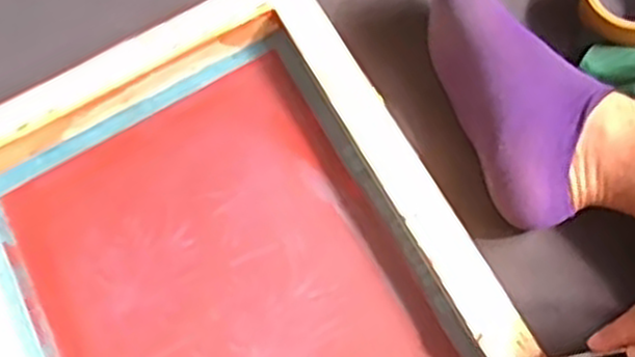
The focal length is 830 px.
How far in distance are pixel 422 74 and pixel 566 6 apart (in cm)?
13.5

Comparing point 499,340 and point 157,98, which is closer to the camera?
point 499,340

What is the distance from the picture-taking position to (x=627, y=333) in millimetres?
521

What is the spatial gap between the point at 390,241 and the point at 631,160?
0.651 ft

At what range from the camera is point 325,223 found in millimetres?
670

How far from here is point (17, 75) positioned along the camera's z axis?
79.4 cm

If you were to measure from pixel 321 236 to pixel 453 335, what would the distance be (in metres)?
0.129

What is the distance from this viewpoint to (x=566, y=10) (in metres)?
0.671

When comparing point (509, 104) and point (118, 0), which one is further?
point (118, 0)

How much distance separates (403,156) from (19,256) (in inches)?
12.74

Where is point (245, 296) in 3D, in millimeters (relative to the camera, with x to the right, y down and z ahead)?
(-54, 91, 673)

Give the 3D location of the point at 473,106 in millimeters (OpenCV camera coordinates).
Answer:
(122, -57, 638)

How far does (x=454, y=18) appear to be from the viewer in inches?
24.57

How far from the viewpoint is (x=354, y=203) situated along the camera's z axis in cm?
67.6

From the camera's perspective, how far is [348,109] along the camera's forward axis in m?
0.666

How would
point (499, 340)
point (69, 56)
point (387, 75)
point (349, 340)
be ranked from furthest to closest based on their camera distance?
point (69, 56), point (387, 75), point (349, 340), point (499, 340)

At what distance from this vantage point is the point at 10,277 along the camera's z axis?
2.311 feet

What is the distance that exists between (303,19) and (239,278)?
218 millimetres

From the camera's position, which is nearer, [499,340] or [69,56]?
[499,340]

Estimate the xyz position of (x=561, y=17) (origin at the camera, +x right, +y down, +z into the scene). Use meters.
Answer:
(0.206, -0.136, 0.672)

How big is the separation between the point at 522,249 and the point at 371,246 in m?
0.118

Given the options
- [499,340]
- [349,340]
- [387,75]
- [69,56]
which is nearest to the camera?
[499,340]

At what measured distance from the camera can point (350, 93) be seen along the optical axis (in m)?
0.667
